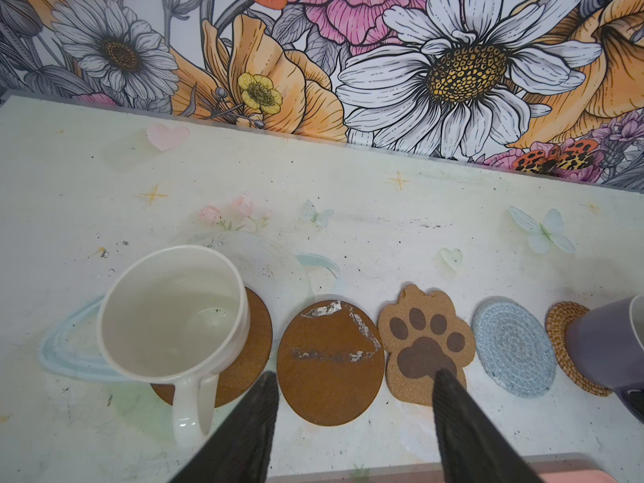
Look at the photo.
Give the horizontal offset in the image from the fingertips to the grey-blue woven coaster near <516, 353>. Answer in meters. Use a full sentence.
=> The left-right offset of the grey-blue woven coaster near <516, 353> with respect to the end effector is 0.187 meters to the right.
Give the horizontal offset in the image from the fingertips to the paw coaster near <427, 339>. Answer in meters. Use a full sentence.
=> The left-right offset of the paw coaster near <427, 339> with respect to the end effector is 0.078 meters to the right.
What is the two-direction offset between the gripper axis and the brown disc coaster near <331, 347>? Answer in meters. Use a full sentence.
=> The sideways and vertical offset from the gripper's axis to the brown disc coaster near <331, 347> is 0.028 meters to the left and 0.133 meters down.
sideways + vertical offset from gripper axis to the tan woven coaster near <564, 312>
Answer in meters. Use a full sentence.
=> In the gripper's frame, pointing the fingers straight at the tan woven coaster near <564, 312> calls for a shift of 0.280 meters to the right and 0.169 meters down.
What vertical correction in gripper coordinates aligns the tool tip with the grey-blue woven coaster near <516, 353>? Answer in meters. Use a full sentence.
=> In the gripper's frame, the vertical correction needed to align with the grey-blue woven coaster near <516, 353> is 0.176 meters down.
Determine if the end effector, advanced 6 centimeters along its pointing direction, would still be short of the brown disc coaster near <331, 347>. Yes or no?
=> yes
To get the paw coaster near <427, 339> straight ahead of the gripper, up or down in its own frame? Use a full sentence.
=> In the end effector's frame, pointing straight at the paw coaster near <427, 339> requires the gripper to move down.
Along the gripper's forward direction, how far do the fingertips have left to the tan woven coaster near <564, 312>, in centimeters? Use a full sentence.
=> Counting only the direction the gripper points, the tan woven coaster near <564, 312> is ahead of the jaw tips by 22.1 centimeters.
